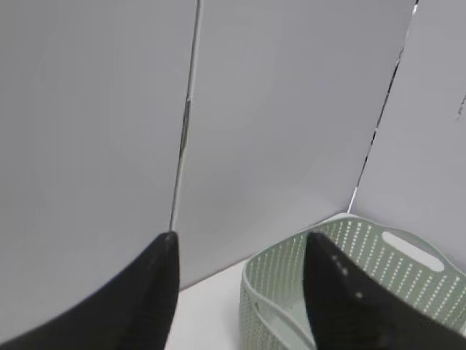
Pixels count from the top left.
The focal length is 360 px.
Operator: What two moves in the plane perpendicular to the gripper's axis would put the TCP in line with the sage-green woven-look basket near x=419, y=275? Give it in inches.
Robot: 7.5 to the right; 6.7 down
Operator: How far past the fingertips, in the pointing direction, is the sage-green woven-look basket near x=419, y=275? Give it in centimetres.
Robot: 21.1
